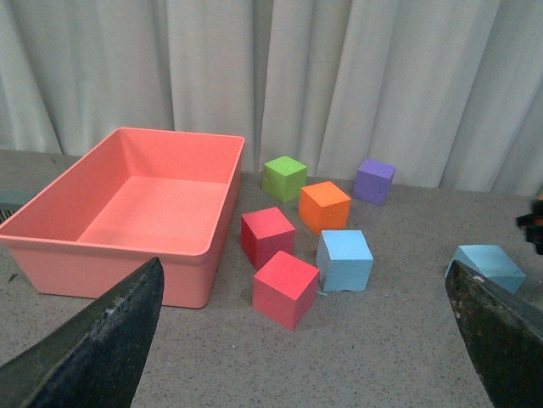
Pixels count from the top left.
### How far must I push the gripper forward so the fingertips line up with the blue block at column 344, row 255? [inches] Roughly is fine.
11 inches

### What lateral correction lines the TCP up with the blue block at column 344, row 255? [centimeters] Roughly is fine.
8 centimeters to the right

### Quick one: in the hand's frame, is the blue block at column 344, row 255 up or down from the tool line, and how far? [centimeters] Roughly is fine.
20 centimeters down

